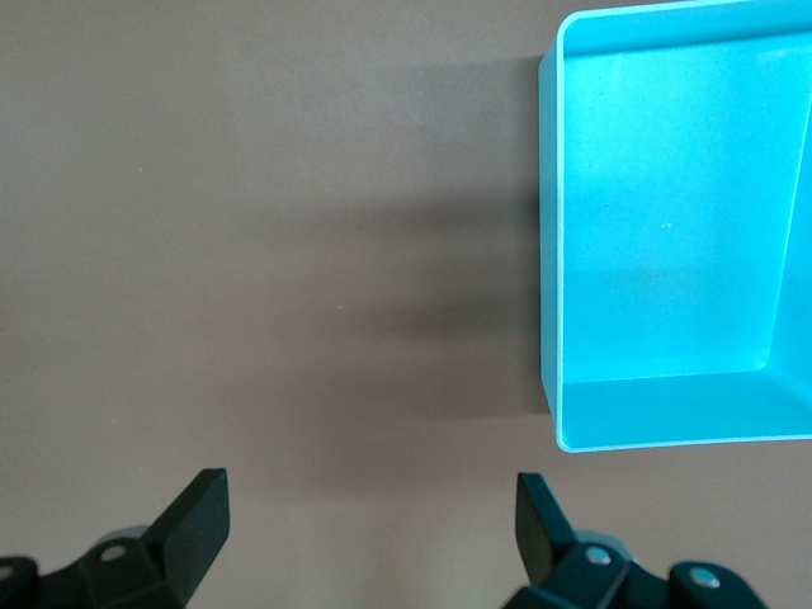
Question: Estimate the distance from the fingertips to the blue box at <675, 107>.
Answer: 16.0 inches

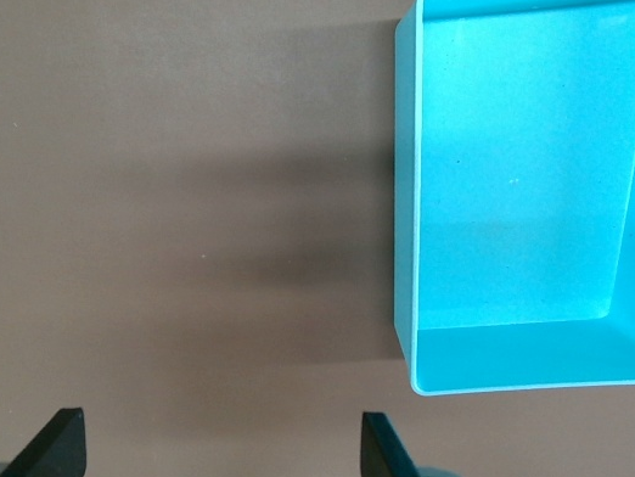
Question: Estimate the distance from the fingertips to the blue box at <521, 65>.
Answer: 16.3 inches

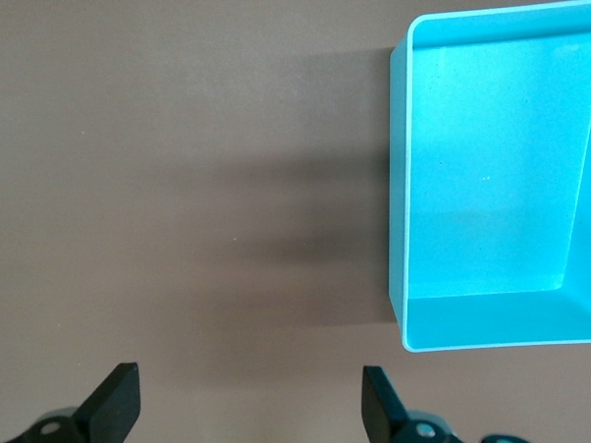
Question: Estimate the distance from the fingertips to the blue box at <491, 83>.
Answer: 16.3 inches

